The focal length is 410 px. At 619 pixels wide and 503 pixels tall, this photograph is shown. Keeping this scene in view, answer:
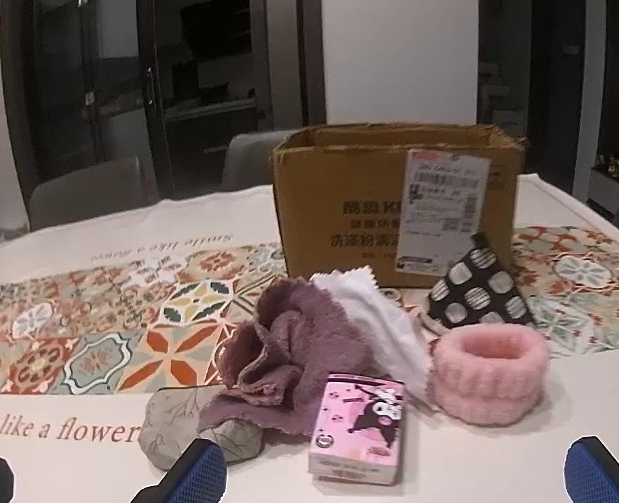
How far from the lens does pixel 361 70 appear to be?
1446mm

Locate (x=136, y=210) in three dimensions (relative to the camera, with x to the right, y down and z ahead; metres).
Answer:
(-0.383, -0.099, 0.858)

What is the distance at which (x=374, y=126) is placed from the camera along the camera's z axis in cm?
48.3

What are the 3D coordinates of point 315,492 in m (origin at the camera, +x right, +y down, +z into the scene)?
(-0.001, 0.140, 0.216)

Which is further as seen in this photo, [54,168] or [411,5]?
[54,168]

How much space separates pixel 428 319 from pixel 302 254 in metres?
0.145

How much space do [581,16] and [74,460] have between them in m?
3.242

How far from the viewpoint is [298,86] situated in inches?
62.03

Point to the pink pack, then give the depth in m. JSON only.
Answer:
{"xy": [362, 428], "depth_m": 0.223}

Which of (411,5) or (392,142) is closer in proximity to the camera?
(392,142)

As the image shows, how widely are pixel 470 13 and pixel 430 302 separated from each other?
144.4cm

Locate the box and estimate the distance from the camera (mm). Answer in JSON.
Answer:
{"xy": [348, 207], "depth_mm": 385}

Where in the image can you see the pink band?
(488,381)

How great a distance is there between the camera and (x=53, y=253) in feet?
2.355

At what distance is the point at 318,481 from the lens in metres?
0.223

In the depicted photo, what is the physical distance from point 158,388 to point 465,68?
60.00 inches

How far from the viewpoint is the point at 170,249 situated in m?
0.607

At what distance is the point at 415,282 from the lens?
40.5 centimetres

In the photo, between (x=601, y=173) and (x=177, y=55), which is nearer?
(x=601, y=173)

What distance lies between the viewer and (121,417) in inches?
11.59
